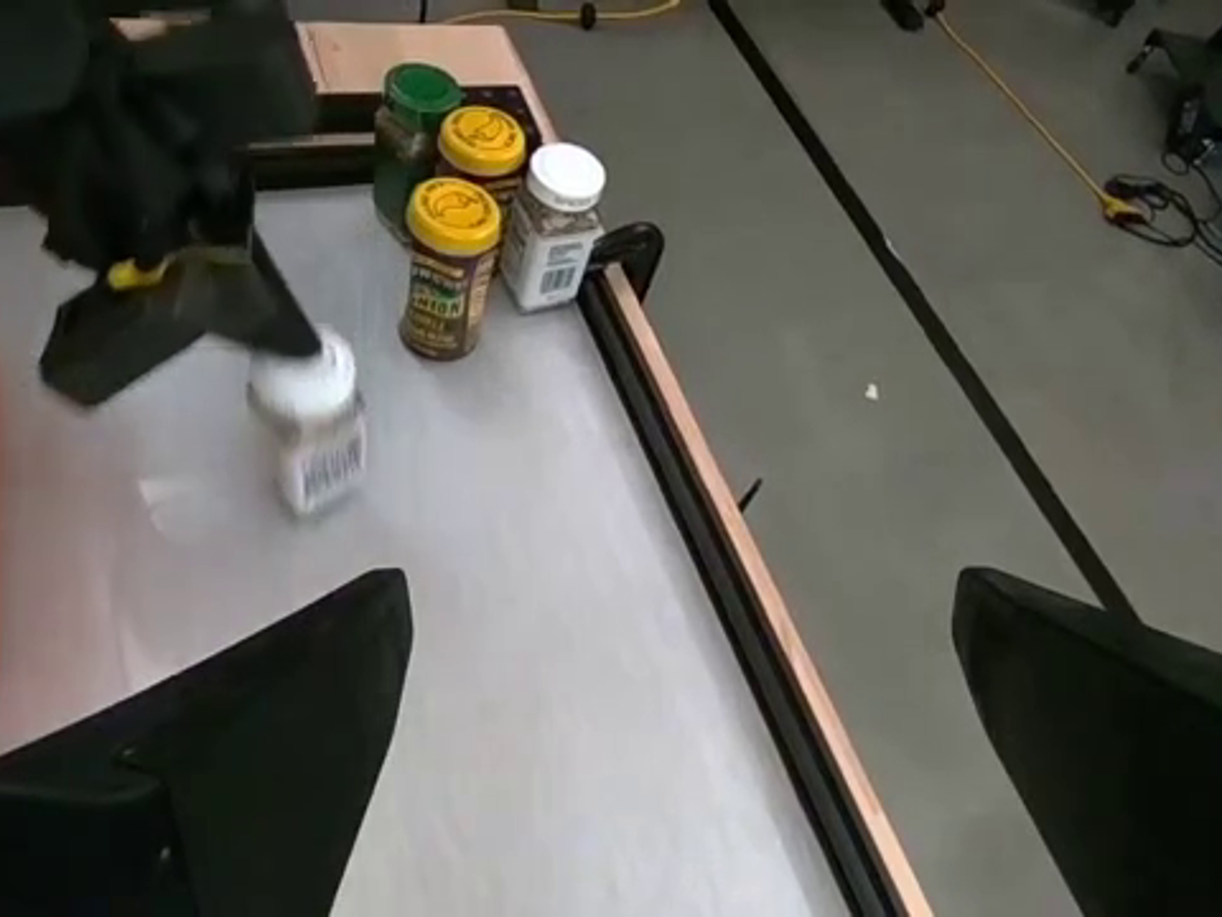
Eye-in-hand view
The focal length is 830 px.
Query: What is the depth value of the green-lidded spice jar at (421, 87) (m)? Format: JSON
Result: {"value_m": 0.495}
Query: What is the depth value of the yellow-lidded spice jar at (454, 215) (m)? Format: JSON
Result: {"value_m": 0.445}
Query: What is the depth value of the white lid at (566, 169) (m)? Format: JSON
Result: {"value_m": 0.486}
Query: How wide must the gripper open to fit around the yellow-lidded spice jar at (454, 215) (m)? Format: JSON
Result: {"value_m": 0.044}
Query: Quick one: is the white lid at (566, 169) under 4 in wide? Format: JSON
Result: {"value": true}
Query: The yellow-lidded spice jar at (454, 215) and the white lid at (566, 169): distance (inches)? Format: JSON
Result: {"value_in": 3.2}
